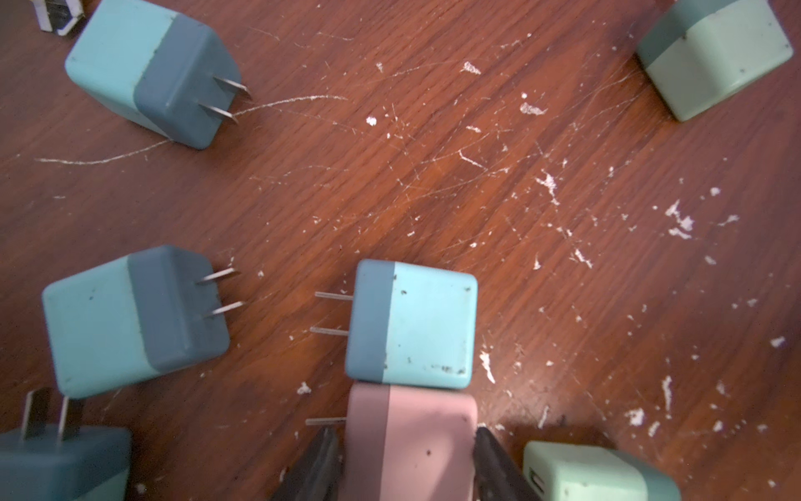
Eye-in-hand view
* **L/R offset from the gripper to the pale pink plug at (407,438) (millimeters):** 2 to the right
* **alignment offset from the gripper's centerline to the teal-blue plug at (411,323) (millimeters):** 4 to the right / 29 up
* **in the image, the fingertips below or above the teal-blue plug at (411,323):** below
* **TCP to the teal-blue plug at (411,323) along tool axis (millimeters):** 17
